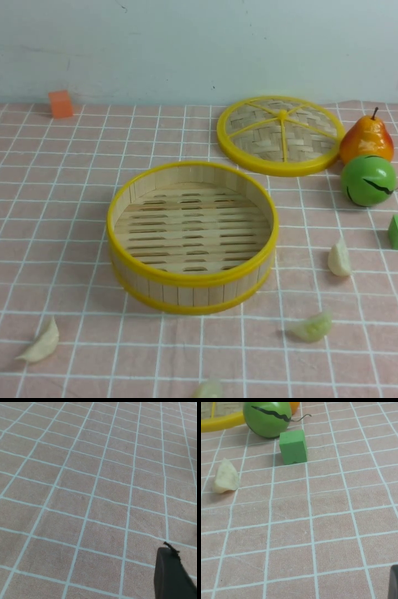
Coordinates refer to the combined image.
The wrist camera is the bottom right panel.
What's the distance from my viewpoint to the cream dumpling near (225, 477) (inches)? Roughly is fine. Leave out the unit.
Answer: 15
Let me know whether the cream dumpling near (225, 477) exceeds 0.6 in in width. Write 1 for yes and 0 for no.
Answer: 1
